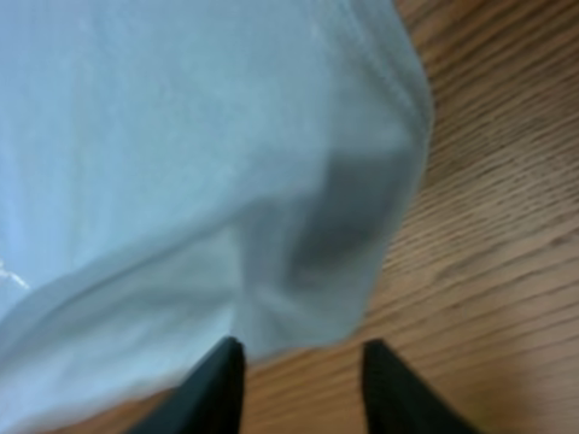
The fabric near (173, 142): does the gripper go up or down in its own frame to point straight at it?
up
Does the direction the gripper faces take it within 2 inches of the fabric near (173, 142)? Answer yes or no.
no
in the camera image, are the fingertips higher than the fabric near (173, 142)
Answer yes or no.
no
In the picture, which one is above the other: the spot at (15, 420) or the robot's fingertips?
the robot's fingertips
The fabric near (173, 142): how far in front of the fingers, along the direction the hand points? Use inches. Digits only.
3.4
